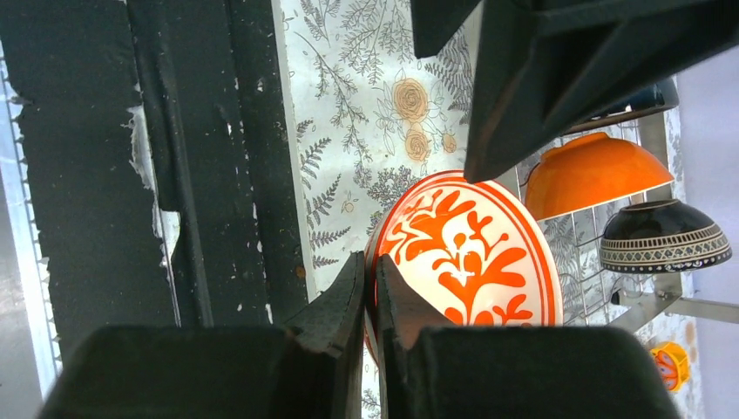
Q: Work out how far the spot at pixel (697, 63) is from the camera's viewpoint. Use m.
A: 0.101 m
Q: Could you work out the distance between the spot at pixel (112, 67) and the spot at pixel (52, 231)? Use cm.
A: 10.0 cm
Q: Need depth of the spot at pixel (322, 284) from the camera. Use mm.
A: 292 mm
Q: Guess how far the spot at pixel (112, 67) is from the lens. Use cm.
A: 22.0 cm
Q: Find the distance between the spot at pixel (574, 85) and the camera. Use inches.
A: 4.1 in
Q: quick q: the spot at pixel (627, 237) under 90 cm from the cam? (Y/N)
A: Y
